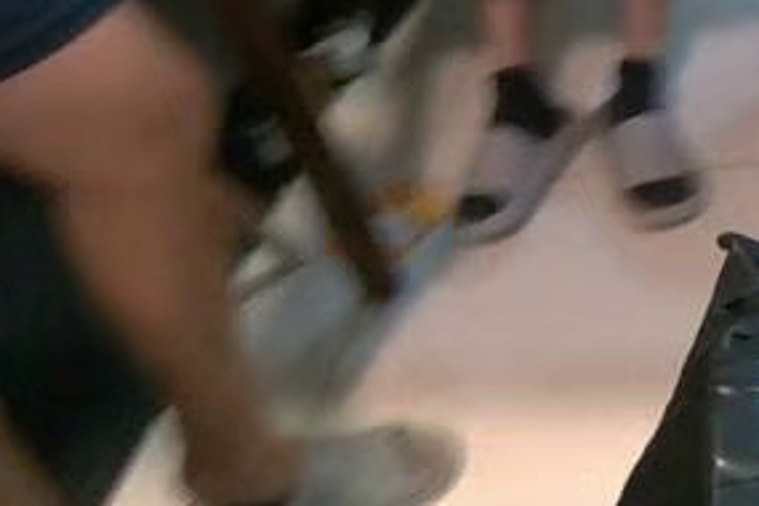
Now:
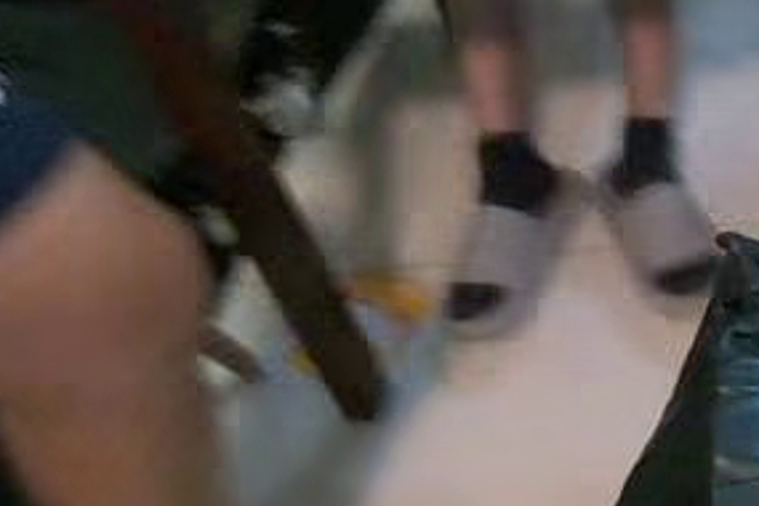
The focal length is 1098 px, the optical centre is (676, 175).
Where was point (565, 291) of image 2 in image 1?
[559, 205]
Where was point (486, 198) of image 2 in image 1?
[495, 123]
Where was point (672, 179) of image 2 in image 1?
[658, 112]
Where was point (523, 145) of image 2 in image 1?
[533, 81]
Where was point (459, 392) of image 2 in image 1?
[460, 282]
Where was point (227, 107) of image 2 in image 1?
[265, 19]
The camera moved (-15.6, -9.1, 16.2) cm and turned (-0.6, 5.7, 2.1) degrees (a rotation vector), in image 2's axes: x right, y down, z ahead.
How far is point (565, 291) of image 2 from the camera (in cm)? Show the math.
In image 1: (559, 205)
Lens distortion: small
Without the rotation = (559, 205) rotated by (0.6, -5.7, -2.1) degrees = (448, 200)
Shift in x = 448 - 565 = -117 px
Pixels from centre = 448 - 676 = -228 px
Depth = (focal length * move right - pixels from centre * move ahead) / shift = (1098 * (-15.6) - (-228) * 16.2) / (-117) = (-17128.8 - (-3693.6)) / (-117) = -13435.2 / (-117) = 114.8 cm
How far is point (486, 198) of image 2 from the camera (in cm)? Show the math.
In image 1: (495, 123)
Lens distortion: small
Without the rotation = (495, 123) rotated by (0.6, -5.7, -2.1) degrees = (378, 119)
Shift in x = 378 - 486 = -108 px
Pixels from centre = 378 - 676 = -298 px
Depth = (focal length * move right - pixels from centre * move ahead) / shift = (1098 * (-15.6) - (-298) * 16.2) / (-108) = (-17128.8 - (-4827.6)) / (-108) = -12301.2 / (-108) = 113.9 cm
